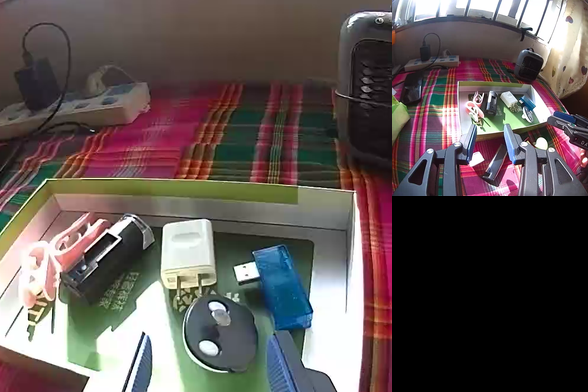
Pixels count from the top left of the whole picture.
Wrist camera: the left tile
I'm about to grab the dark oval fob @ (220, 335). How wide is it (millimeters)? 40
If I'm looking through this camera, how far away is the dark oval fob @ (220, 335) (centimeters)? 18.0
